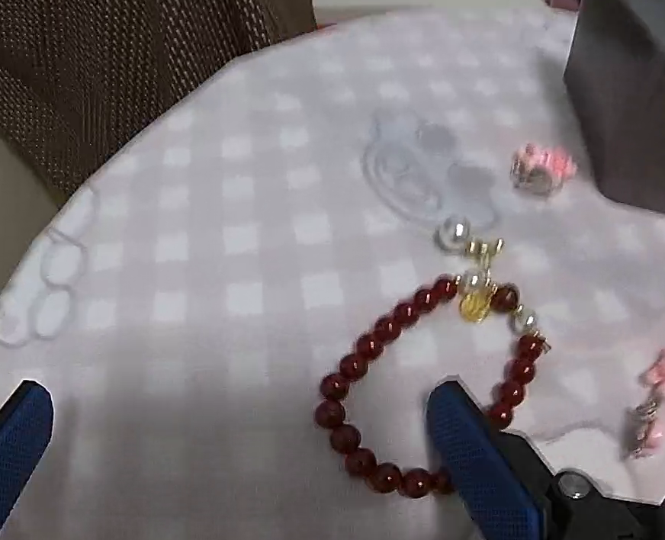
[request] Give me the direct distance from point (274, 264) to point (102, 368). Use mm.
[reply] About 63 mm apart.
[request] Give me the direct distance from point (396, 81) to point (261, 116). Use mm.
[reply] About 66 mm apart.
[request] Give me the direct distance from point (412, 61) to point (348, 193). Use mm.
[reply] About 98 mm apart.
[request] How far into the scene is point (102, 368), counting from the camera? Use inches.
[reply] I'd estimate 5.0 in.
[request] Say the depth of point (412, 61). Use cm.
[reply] Point (412, 61) sits about 21.7 cm away.
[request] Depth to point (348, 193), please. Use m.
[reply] Somewhere near 0.167 m.
